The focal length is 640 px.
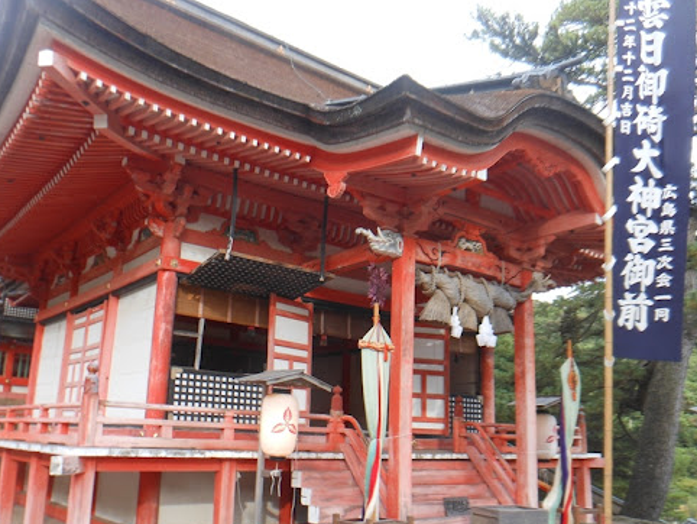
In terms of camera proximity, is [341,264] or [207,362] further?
[207,362]

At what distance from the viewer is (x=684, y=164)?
6.08 metres

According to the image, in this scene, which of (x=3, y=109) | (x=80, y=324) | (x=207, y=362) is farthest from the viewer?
(x=207, y=362)

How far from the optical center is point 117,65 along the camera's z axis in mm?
6533

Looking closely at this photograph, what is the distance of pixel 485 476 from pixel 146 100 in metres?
7.15

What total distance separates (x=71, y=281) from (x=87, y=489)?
648cm

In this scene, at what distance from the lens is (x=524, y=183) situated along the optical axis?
978 centimetres

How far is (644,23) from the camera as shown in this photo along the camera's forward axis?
6.20 m

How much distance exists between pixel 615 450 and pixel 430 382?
9.56m

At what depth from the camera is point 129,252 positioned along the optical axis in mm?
10096

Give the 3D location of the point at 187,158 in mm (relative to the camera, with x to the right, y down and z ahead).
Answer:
(-2108, -1351, 8405)

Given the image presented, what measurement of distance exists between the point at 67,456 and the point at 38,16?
440 centimetres

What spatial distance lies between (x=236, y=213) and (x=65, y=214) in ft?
12.6

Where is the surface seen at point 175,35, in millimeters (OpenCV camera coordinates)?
(-2798, -3667, 10459)

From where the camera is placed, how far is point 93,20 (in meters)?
6.26

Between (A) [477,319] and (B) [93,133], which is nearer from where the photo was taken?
(B) [93,133]

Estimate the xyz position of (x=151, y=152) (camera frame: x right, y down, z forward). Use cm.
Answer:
(-244, -135, 794)

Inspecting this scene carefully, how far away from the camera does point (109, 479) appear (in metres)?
9.40

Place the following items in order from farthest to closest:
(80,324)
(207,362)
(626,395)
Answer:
(626,395) > (207,362) > (80,324)

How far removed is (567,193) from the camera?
380 inches

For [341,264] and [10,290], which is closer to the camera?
[341,264]

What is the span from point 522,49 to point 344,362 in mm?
11006

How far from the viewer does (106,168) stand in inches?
348
